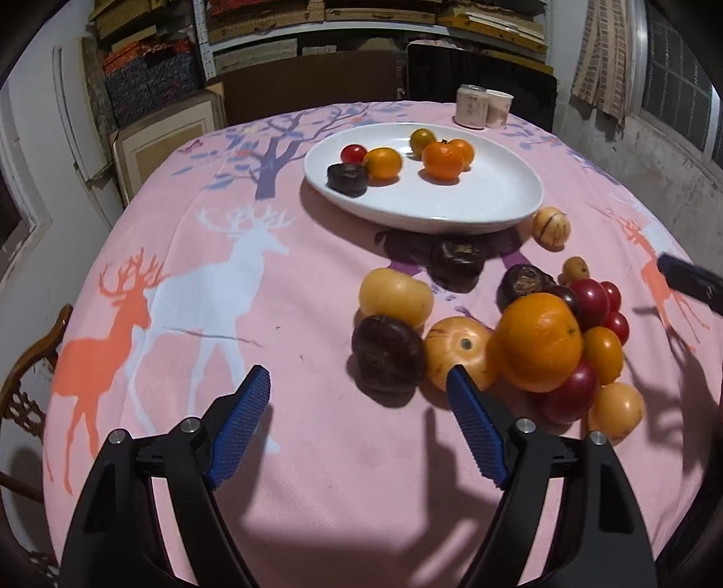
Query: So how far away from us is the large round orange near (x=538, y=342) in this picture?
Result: Looks like 96 millimetres.
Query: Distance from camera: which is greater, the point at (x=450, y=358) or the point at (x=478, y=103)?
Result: The point at (x=478, y=103), it's more distant.
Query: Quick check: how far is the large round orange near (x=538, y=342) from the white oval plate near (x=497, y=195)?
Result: Around 223 millimetres.
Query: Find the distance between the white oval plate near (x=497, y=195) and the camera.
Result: Close to 260 millimetres.
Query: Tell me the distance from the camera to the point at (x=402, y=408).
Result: About 138 millimetres from the camera.
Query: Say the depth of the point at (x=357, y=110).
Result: It's roughly 492 millimetres from the lens.
